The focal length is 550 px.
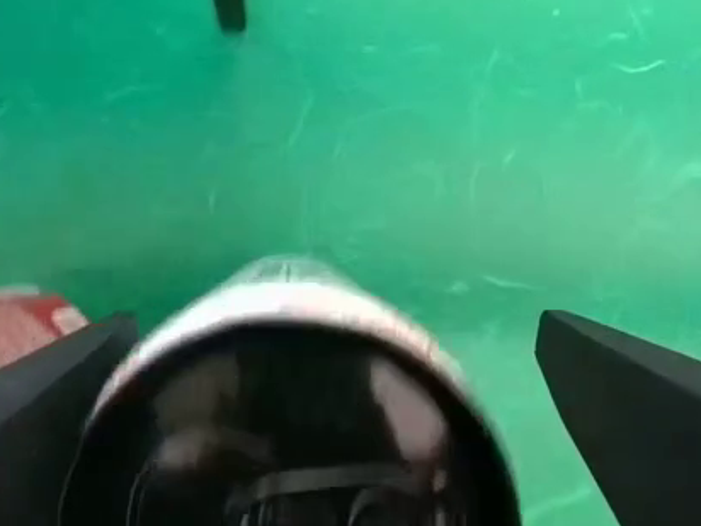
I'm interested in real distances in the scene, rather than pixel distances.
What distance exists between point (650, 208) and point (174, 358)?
23.2 centimetres

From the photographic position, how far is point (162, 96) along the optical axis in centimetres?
23.2

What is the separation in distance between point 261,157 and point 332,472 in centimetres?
18.2

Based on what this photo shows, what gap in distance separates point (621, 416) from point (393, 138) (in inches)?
6.68

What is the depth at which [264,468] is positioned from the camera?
7.2 cm

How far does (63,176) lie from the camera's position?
23.1 centimetres

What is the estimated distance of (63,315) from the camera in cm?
20.0

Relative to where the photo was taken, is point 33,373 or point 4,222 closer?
point 33,373

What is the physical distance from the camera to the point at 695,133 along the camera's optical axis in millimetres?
245

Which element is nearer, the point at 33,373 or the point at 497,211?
the point at 33,373

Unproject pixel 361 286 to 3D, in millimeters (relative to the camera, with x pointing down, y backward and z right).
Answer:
(10, -239, 4)

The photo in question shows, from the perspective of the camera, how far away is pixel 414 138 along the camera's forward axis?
0.782 feet

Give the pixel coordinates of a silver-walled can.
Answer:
(290, 291)

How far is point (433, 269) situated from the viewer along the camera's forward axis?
0.24 metres

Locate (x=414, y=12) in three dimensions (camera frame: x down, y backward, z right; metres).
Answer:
(-0.107, -0.236, 0.027)

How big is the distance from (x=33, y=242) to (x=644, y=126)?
26.9cm

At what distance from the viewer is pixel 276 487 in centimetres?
7.1
